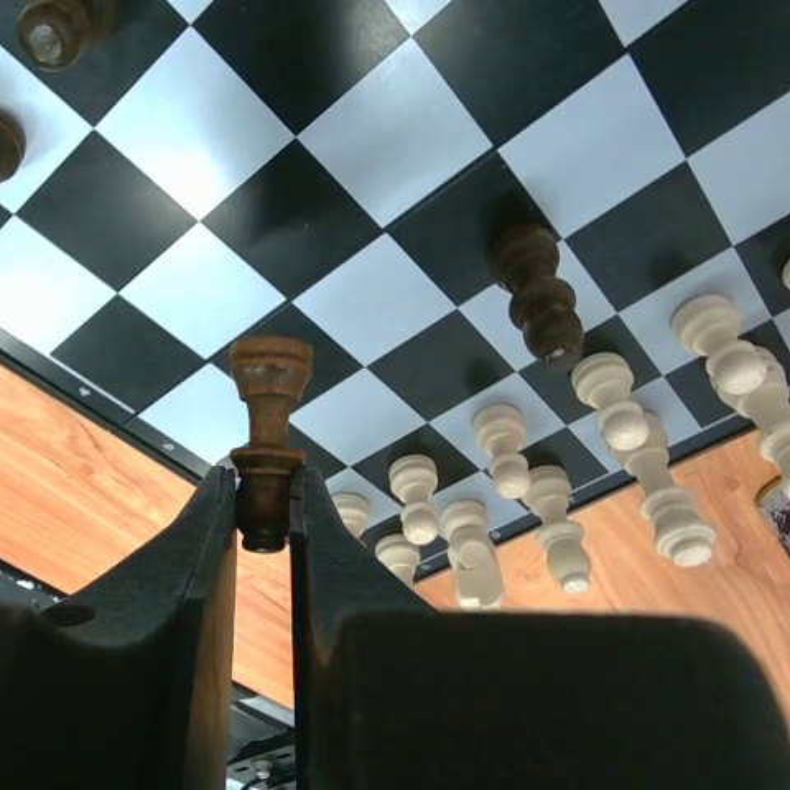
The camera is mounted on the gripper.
Tell me the distance between the camera and the dark pawn @ (522, 255). Tell me briefly. About 0.17 m from the camera.
